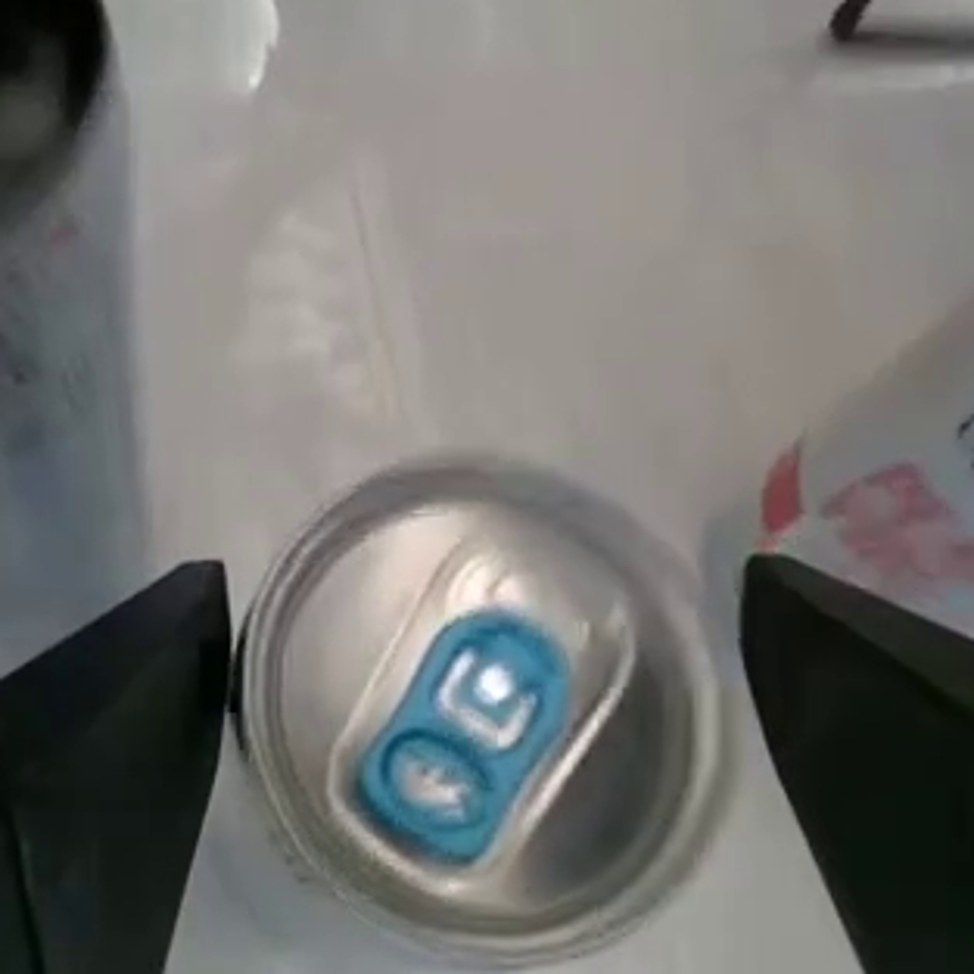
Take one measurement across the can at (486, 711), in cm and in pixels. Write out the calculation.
True size ≈ 4.5 cm
Endpoints: (244, 752), (714, 673)
Size in the image = sqrt((714 - 244)^2 + (752 - 673)^2) = 477 px
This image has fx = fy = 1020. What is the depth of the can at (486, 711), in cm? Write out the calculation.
Distance from the camera = focal length * true size / size in the image = 1020 * 4.5 / 477 = 9.6 cm
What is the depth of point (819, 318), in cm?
30.5
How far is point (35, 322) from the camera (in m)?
0.10
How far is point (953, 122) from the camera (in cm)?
35.7
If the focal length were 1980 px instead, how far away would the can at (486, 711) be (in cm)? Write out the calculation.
Distance from the camera = focal length * true size / size in the image = 1980 * 4.5 / 477 = 18.7 cm
